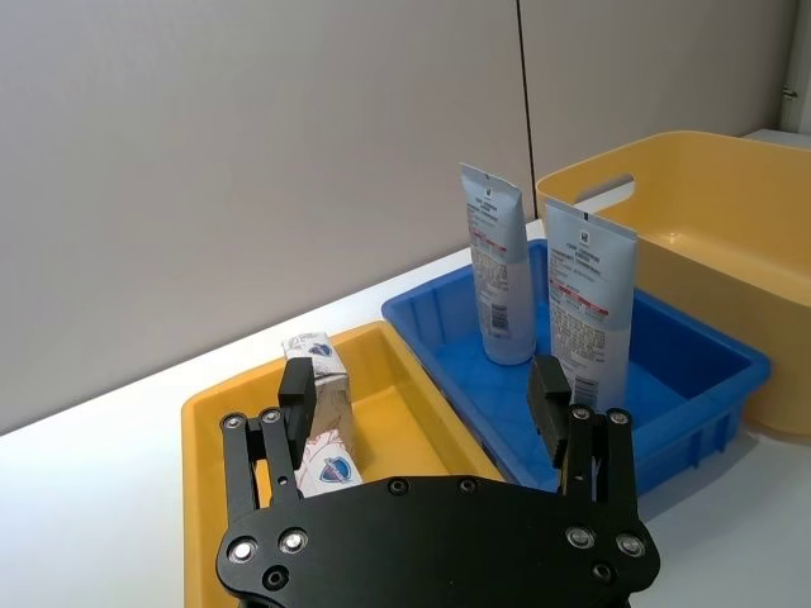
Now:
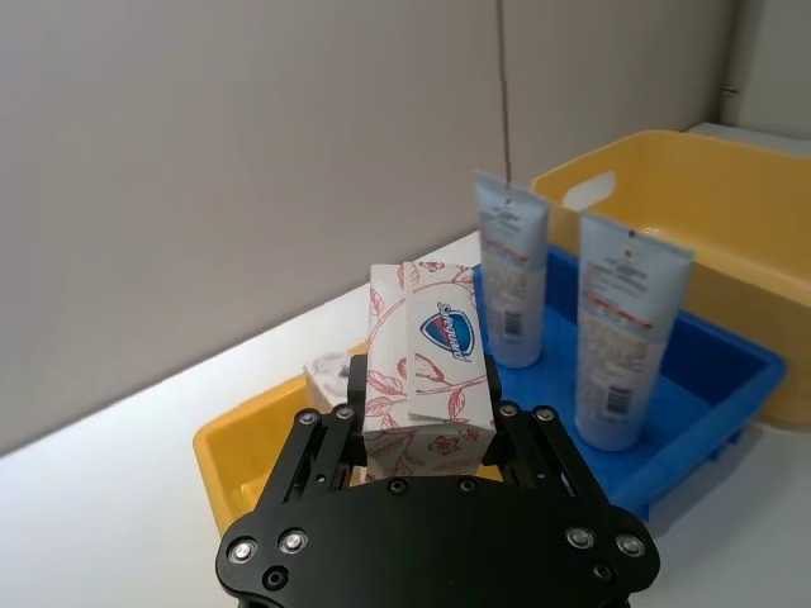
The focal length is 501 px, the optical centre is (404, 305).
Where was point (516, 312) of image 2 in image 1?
[501, 305]
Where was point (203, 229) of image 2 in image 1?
[221, 220]
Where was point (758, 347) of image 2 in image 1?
[745, 347]
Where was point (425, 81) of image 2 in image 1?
[440, 84]
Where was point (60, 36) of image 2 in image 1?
[95, 44]
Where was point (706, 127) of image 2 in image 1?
[762, 133]
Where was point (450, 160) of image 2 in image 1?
[469, 162]
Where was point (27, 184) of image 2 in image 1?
[66, 173]
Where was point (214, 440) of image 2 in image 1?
[200, 409]
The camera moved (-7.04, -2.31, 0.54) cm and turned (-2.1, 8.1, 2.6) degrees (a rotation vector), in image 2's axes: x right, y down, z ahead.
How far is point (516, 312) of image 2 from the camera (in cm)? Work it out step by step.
Match in image 1: (501, 305)
Lens distortion: small
Corrected for the turn = (501, 305) rotated by (2.1, -8.1, -2.6) degrees = (429, 284)
Shift in x = 429 − 516 = -87 px
Pixels from centre = 429 − 404 = 25 px
Depth = (focal length × move right − pixels from centre × move ahead) ÷ shift = (501 × (-7.04) − 25 × 0.54) ÷ (-87) = (-3527.04 − 13.5) ÷ (-87) = -3540.54 ÷ (-87) = 40.7 cm
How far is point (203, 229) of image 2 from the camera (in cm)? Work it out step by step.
Match in image 1: (221, 220)
Lens distortion: small
Corrected for the turn = (221, 220) rotated by (2.1, -8.1, -2.6) degrees = (130, 205)
Shift in x = 130 − 203 = -73 px
Pixels from centre = 130 − 404 = -274 px
Depth = (focal length × move right − pixels from centre × move ahead) ÷ shift = (501 × (-7.04) − (-274) × 0.54) ÷ (-73) = (-3527.04 − (-147.96)) ÷ (-73) = -3379.08 ÷ (-73) = 46.3 cm
